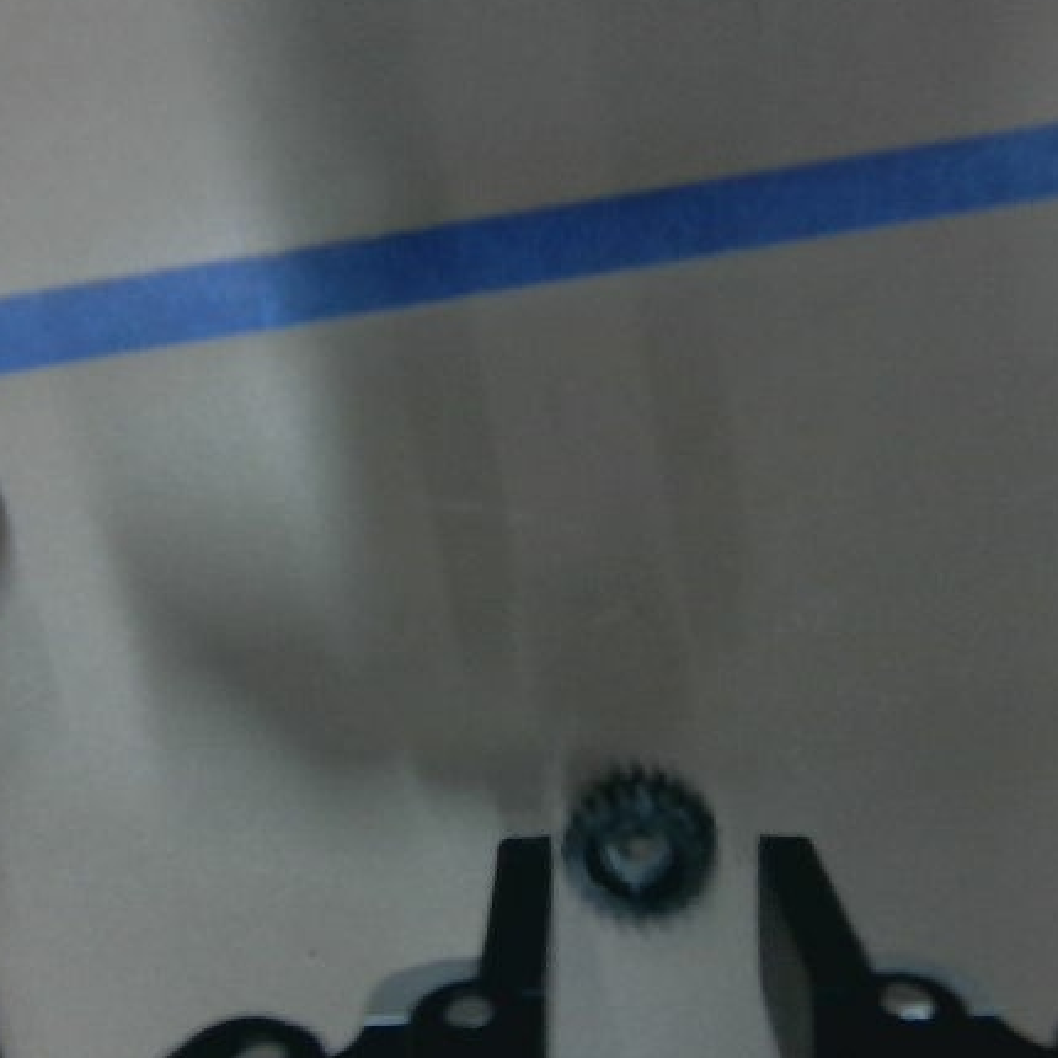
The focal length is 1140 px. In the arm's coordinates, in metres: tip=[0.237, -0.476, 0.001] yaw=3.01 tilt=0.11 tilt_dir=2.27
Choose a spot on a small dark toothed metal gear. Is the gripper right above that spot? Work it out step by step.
Small dark toothed metal gear: pixel (640, 832)
Spot straight below the gripper: (645, 871)
Gap right in the image ≈ -0.001 m
Gap up in the image ≈ 0.006 m
Image right, in the arm's axes = (cos(yaw), sin(yaw)) = (cos(3.01), sin(3.01)) = (-0.991, 0.131)
Image up, in the arm's axes = (-sin(yaw), cos(yaw)) = (-0.131, -0.991)
Move = gap right × image right + gap up × image up = -0.001 × (-0.991, 0.131) + 0.006 × (-0.131, -0.991) = (0.000, -0.006) m
Goal = tip + move = (0.237, -0.476) + (0.000, -0.006) = (0.237, -0.482) m
Distance to move = √(0.000² + (-0.006)²) = 0.006 m
Lined up (within 0.02 m)? 0.006 < 0.02, so yes
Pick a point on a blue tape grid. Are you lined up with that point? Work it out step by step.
Blue tape grid: pixel (94, 321)
Spot straight below the gripper: (645, 871)
Gap right in the image ≈ -0.070 m
Gap up in the image ≈ 0.082 m
Image right, in the arm's axes = (cos(yaw), sin(yaw)) = (cos(3.01), sin(3.01)) = (-0.991, 0.131)
Image up, in the arm's axes = (-sin(yaw), cos(yaw)) = (-0.131, -0.991)
Move = gap right × image right + gap up × image up = -0.070 × (-0.991, 0.131) + 0.082 × (-0.131, -0.991) = (0.059, -0.090) m
Goal = tip + move = (0.237, -0.476) + (0.059, -0.090) = (0.296, -0.566) m
Distance to move = √(0.059² + (-0.090)²) = 0.108 m
Lined up (within 0.02 m)? 0.108 ≥ 0.02, so no
